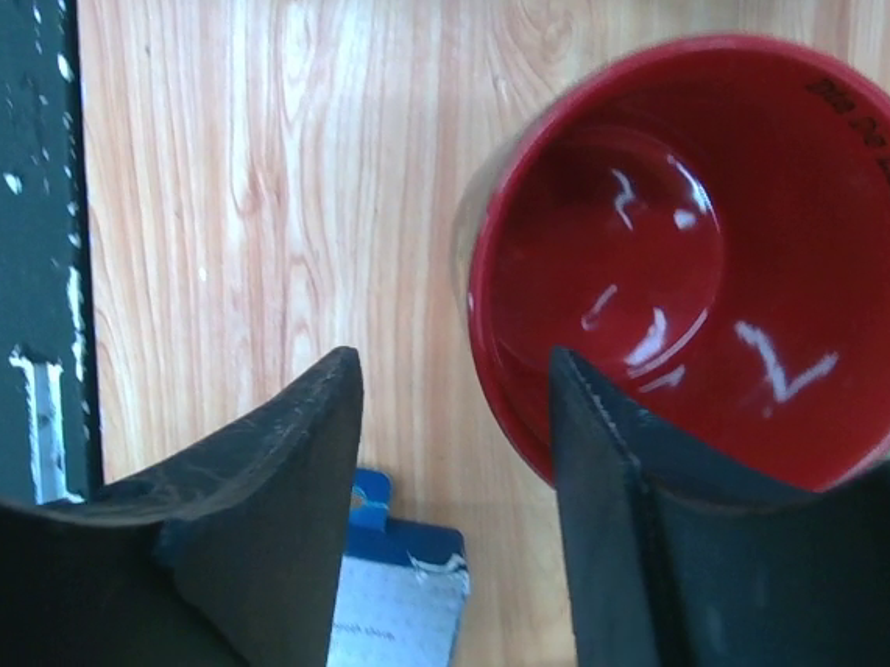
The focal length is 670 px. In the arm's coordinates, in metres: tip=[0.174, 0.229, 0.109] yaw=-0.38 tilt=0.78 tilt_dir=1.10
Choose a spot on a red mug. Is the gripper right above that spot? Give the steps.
Red mug: at (706, 223)
Spot straight below the gripper: (418, 313)
Offset right in the image ≈ 0.094 m
Offset up in the image ≈ 0.031 m
Image right, in the arm's axes = (cos(yaw), sin(yaw)) = (cos(-0.38), sin(-0.38)) = (0.929, -0.371)
Image up, in the arm's axes = (-sin(yaw), cos(yaw)) = (0.371, 0.929)
Move = offset right * image right + offset up * image up = 0.094 * (0.929, -0.371) + 0.031 * (0.371, 0.929) = (0.099, -0.006) m
Goal = tip + move = (0.174, 0.229) + (0.099, -0.006) = (0.273, 0.223) m
Distance to move = sqrt(0.099^2 + (-0.006)^2) = 0.099 m
Lined up (within 0.02 m)? 0.099 >= 0.02, so no
